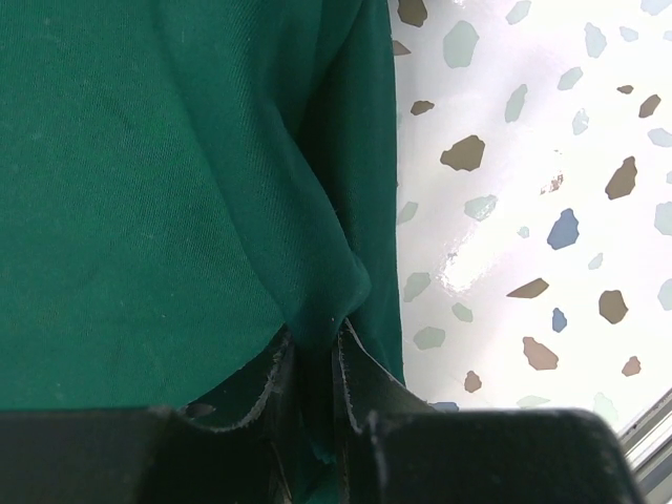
Is the closest approach of the TCP's axis to the fabric at 169,235 within 3 cm?
No
What's the remaining forward stroke to the fabric at 169,235, in cm? Reply in plain English.
I'd say 1.8 cm.
